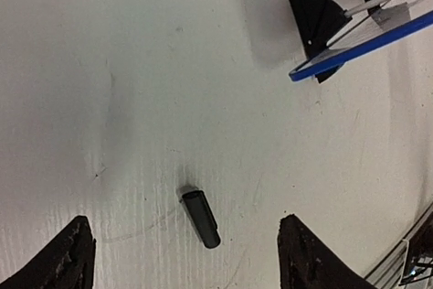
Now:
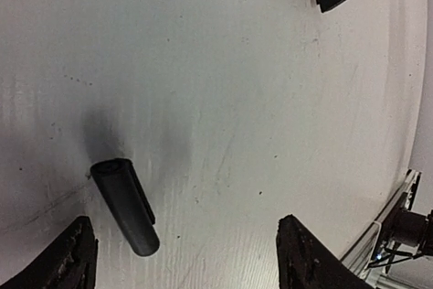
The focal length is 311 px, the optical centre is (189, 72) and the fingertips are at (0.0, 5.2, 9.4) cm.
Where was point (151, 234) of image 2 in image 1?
[215, 235]
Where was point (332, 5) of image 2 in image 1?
[327, 75]
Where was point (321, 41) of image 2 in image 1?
[322, 102]
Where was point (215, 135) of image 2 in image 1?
[250, 175]
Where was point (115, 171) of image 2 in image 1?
[195, 197]
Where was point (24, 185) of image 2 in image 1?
[146, 208]
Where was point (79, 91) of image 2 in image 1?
[175, 156]
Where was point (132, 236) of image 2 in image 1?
[204, 236]
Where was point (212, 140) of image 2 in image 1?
[248, 178]
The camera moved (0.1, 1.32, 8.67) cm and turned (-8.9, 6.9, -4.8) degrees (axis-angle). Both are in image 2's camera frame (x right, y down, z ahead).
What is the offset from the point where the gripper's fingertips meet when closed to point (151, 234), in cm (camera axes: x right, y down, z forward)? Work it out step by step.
Same point in image 1: (215, 235)
Lens distortion: too large to triangulate
Estimated depth: about 10.2 cm
Right of the camera: about -1.4 cm
Down from the camera: about 5.8 cm
Offset = (right, down, depth) - fingertips = (-1.4, 5.8, 10.2) - (0.0, 5.2, 9.4) = (-1.4, 0.6, 0.8) cm
Would the fingertips close on that exact spot? yes
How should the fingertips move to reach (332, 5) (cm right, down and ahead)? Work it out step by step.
Same point in image 1: (327, 75)
Lens distortion: noticeable, but triangulation still works here
With the camera's turn undone = (327, 75) rotated by (8.9, -6.9, 4.8) degrees = (286, 37)
Disparity in x = 286 - 332 = -46 px
Pixels from centre = 286 - 189 = 97 px
Depth = (focal length * move right - pixels from centre * move ahead) / disparity = (311 * 0.1 - 97 * 8.67) / (-46) = (31.1 - 840.99) / (-46) = -809.89 / (-46) = 17.6 cm
Right of the camera: about 8.9 cm
Down from the camera: about -4.2 cm
Offset = (right, down, depth) - fingertips = (8.9, -4.2, 17.6) - (0.0, 5.2, 9.4) = (8.9, -9.4, 8.2) cm
Would the fingertips close on that exact spot? no
